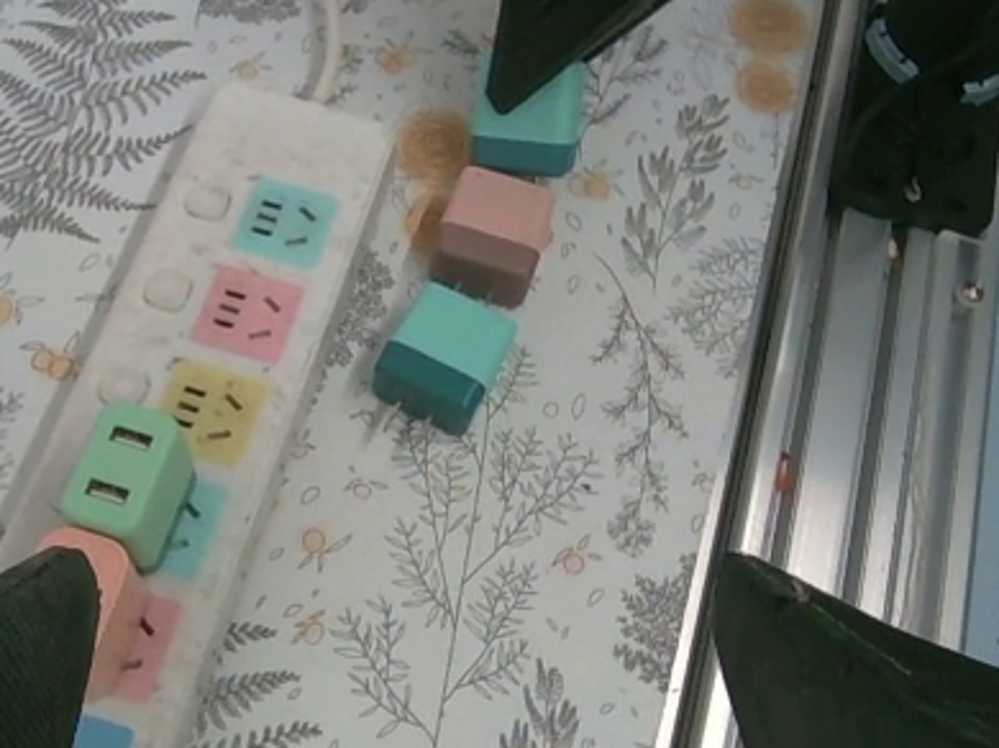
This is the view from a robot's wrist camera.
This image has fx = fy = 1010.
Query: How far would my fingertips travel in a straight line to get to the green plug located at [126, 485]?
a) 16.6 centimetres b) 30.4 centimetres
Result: a)
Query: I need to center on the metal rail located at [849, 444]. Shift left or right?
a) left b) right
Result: b)
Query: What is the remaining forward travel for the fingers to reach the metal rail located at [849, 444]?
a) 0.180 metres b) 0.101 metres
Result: a)
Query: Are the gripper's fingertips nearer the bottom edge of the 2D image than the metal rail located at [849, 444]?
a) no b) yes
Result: b)
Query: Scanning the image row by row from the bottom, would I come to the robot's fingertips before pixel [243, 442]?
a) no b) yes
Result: b)
